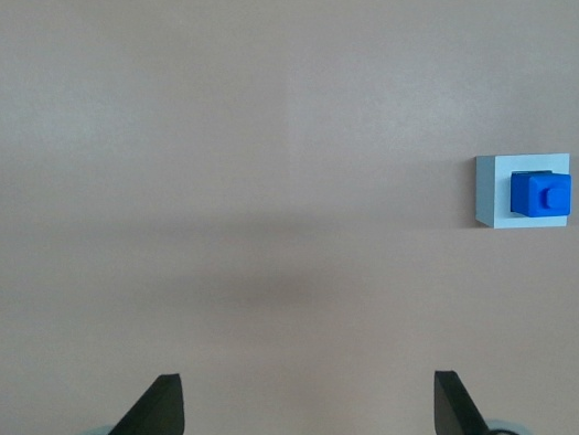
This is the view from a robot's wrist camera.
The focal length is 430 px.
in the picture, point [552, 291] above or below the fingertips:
above
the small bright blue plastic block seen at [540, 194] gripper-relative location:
230 mm right, 45 mm up, 320 mm forward
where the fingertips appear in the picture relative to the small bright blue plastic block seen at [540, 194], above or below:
below
